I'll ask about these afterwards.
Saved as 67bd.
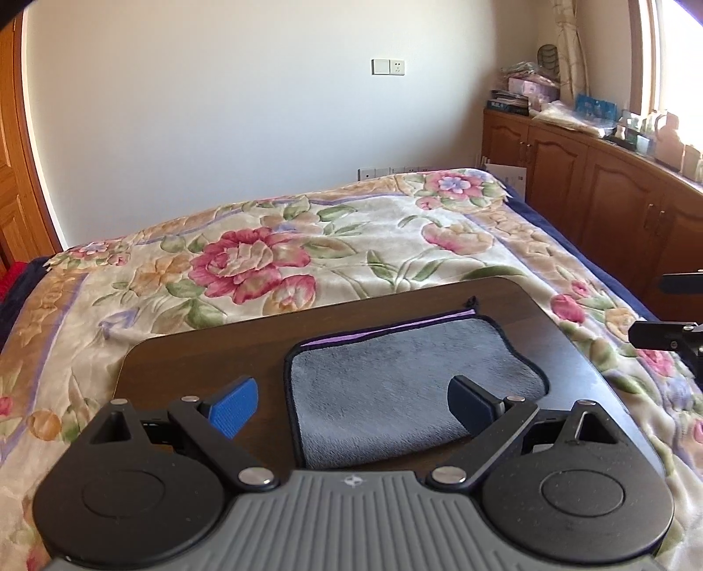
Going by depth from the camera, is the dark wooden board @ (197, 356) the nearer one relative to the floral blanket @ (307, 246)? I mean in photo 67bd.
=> Yes.
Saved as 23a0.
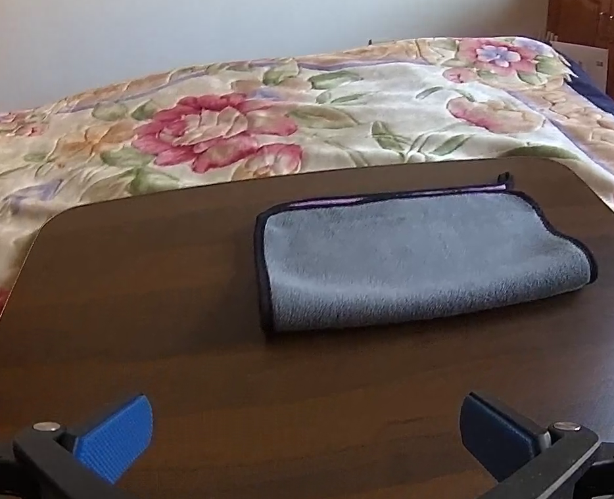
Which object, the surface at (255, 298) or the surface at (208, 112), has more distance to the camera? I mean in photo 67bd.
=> The surface at (208, 112).
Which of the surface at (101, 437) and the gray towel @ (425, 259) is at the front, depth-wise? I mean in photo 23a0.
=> The surface at (101, 437).
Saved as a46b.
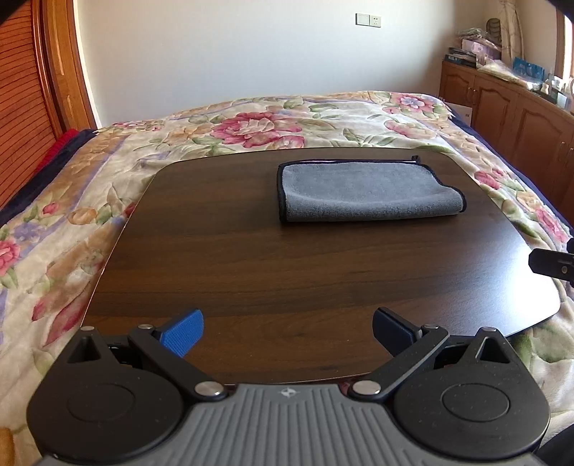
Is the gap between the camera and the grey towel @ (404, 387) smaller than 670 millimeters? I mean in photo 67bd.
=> Yes.
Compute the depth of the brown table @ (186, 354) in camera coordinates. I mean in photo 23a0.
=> 368 millimeters.
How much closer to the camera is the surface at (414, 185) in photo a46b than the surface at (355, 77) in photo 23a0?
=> 475 millimeters.
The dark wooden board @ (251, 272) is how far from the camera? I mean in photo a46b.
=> 308 millimeters.
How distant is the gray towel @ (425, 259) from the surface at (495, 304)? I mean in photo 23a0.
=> 79 millimeters.
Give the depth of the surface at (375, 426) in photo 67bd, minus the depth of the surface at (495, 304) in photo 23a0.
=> -58 millimeters.
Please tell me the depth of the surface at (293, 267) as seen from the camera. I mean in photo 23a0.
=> 427 millimeters.
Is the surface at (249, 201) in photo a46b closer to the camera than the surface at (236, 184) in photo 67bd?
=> Yes.
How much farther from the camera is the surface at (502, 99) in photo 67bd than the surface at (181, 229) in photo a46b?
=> 1012 millimeters.
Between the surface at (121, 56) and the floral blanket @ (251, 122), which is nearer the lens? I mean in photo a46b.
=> The floral blanket @ (251, 122).
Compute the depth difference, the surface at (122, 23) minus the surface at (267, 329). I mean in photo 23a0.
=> 1140 millimeters.
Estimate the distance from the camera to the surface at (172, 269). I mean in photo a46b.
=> 315 millimeters.
